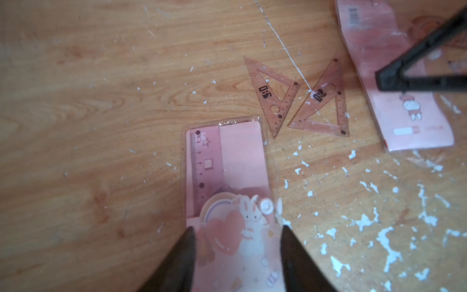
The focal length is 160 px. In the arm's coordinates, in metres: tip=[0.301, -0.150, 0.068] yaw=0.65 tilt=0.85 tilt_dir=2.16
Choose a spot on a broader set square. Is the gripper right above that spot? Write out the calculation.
Broader set square: at (326, 108)
Where the gripper would land: (232, 226)
Error right in the image ~ 0.109 m
Error up in the image ~ 0.115 m
Image right, in the arm's axes = (cos(yaw), sin(yaw)) = (cos(0.65), sin(0.65)) = (0.796, 0.605)
Image up, in the arm's axes = (-sin(yaw), cos(yaw)) = (-0.605, 0.796)
Move = error right * image right + error up * image up = 0.109 * (0.796, 0.605) + 0.115 * (-0.605, 0.796) = (0.017, 0.157) m
Goal = tip + move = (0.301, -0.150) + (0.017, 0.157) = (0.318, 0.007) m
Distance to move = sqrt(0.017**2 + 0.157**2) = 0.158 m
Lined up (within 0.02 m)? 0.158 >= 0.02, so no
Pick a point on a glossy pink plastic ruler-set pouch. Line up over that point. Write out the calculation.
Glossy pink plastic ruler-set pouch: at (228, 177)
Where the gripper would land: (232, 226)
Error right in the image ~ -0.004 m
Error up in the image ~ 0.041 m
Image right, in the arm's axes = (cos(yaw), sin(yaw)) = (cos(0.65), sin(0.65)) = (0.796, 0.605)
Image up, in the arm's axes = (-sin(yaw), cos(yaw)) = (-0.605, 0.796)
Move = error right * image right + error up * image up = -0.004 * (0.796, 0.605) + 0.041 * (-0.605, 0.796) = (-0.028, 0.030) m
Goal = tip + move = (0.301, -0.150) + (-0.028, 0.030) = (0.273, -0.120) m
Distance to move = sqrt((-0.028)**2 + 0.030**2) = 0.041 m
Lined up already (within 0.02 m)? 0.041 >= 0.02, so no
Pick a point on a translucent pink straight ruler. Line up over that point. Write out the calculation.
Translucent pink straight ruler: at (206, 164)
Where the gripper would land: (232, 226)
Error right in the image ~ -0.026 m
Error up in the image ~ 0.053 m
Image right, in the arm's axes = (cos(yaw), sin(yaw)) = (cos(0.65), sin(0.65)) = (0.796, 0.605)
Image up, in the arm's axes = (-sin(yaw), cos(yaw)) = (-0.605, 0.796)
Move = error right * image right + error up * image up = -0.026 * (0.796, 0.605) + 0.053 * (-0.605, 0.796) = (-0.053, 0.026) m
Goal = tip + move = (0.301, -0.150) + (-0.053, 0.026) = (0.248, -0.124) m
Distance to move = sqrt((-0.053)**2 + 0.026**2) = 0.059 m
Lined up already (within 0.02 m)? 0.059 >= 0.02, so no
